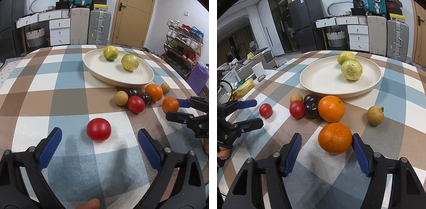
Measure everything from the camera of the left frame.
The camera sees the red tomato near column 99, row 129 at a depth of 13.0 cm.
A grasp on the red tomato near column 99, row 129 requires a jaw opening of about 3.7 cm.
